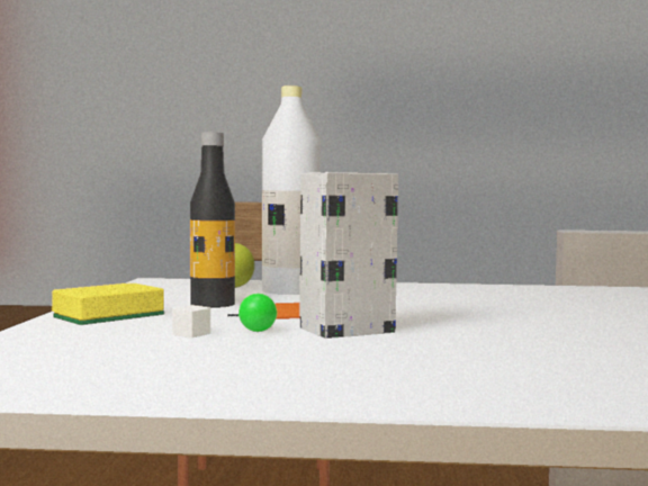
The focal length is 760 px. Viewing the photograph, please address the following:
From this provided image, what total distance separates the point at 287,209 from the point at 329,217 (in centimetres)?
33.1

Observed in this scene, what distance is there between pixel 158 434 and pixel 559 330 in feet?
1.681

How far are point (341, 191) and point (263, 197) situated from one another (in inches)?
14.33

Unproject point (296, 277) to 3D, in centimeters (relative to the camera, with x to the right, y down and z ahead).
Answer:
(-4.1, 5.1, 113.2)

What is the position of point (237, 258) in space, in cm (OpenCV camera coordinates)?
(-13.2, 2.3, 116.6)

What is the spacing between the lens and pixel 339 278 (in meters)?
0.808

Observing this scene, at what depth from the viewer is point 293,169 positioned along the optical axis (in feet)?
3.671

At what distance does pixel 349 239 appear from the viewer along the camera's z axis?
0.810m

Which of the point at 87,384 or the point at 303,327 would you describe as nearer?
the point at 87,384

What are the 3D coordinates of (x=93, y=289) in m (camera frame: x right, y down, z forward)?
(-0.279, 0.057, 0.922)

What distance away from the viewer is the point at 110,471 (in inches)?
94.10

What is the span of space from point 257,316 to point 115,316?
0.626ft

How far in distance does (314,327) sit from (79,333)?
0.254 metres

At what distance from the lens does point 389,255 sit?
2.735 feet

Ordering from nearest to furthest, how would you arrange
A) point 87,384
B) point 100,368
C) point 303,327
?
point 87,384
point 100,368
point 303,327

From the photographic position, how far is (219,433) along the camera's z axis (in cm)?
53.4

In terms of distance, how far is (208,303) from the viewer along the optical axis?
100.1 cm

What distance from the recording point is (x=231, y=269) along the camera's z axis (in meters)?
1.014

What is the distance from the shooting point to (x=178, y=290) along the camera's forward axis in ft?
3.821

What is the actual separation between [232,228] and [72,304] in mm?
233

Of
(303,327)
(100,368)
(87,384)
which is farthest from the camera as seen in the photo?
(303,327)
